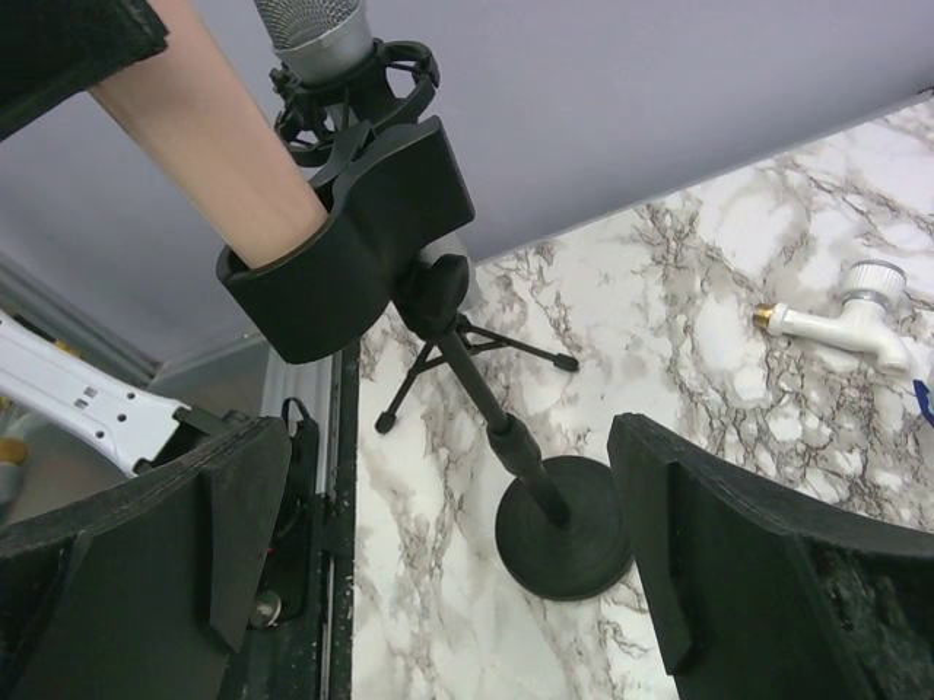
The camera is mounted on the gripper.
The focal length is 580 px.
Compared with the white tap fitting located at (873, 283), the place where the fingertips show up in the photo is lower.
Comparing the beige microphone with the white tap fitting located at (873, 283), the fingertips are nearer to the beige microphone.
